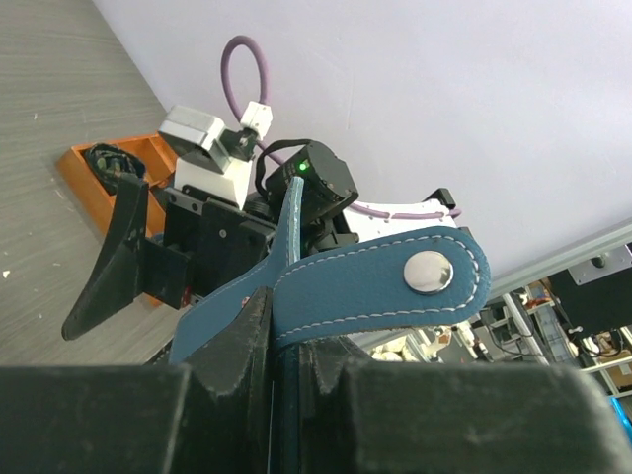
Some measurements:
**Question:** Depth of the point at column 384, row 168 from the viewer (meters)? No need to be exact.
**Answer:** 0.86

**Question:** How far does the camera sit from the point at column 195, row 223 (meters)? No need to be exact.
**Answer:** 0.32

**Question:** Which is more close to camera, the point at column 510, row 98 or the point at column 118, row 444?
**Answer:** point at column 118, row 444

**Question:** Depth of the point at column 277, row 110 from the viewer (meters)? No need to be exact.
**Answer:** 0.88

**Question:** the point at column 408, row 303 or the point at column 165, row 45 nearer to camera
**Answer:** point at column 408, row 303

